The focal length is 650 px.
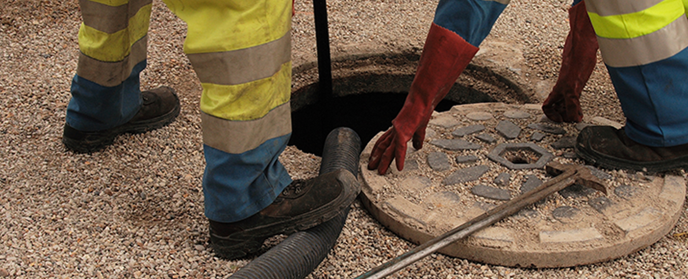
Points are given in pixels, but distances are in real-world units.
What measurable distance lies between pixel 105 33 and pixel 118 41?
0.21ft

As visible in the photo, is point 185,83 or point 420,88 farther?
point 185,83

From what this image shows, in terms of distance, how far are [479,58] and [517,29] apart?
47cm

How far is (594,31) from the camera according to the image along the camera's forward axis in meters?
2.79

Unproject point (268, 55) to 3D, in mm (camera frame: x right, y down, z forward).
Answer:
(-226, -255, 1981)

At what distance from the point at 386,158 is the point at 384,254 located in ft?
1.34

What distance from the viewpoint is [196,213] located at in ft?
8.27

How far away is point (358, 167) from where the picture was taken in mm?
2684

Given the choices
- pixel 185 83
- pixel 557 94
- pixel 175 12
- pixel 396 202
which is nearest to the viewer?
pixel 175 12

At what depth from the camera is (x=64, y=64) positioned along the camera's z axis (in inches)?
144

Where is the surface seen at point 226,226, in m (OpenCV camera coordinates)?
(-0.39, 0.29, 2.20)

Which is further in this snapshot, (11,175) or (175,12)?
(11,175)

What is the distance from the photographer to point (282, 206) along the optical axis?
2.22m

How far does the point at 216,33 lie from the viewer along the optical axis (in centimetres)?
190

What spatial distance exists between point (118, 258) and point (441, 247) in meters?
1.11

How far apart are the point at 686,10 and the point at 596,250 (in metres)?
1.15

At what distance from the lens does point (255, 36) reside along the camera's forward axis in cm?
193

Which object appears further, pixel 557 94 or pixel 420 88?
pixel 557 94

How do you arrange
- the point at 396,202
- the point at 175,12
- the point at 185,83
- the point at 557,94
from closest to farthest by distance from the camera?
the point at 175,12 < the point at 396,202 < the point at 557,94 < the point at 185,83

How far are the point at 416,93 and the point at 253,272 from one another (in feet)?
3.04

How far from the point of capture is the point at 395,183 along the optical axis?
2.55 m

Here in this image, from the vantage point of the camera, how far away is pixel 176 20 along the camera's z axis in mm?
4162

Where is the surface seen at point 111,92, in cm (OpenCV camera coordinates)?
(-97, -20, 275)
